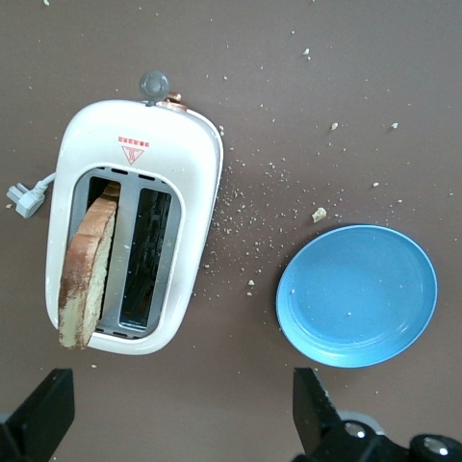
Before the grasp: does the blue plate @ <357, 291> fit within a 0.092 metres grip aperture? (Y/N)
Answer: N
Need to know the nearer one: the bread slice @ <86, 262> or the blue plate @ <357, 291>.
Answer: The bread slice is in front.
